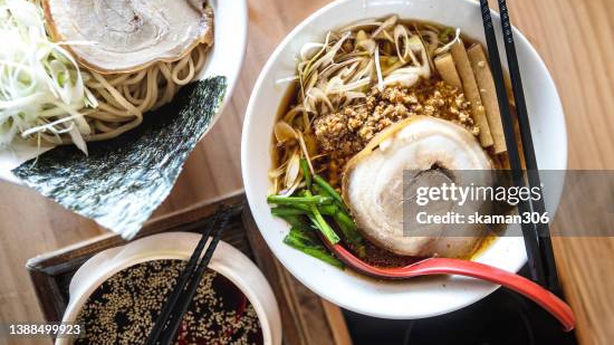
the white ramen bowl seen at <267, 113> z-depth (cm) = 58.8
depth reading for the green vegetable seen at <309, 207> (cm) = 60.1
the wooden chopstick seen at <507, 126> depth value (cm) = 58.8
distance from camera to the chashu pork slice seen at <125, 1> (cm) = 56.5
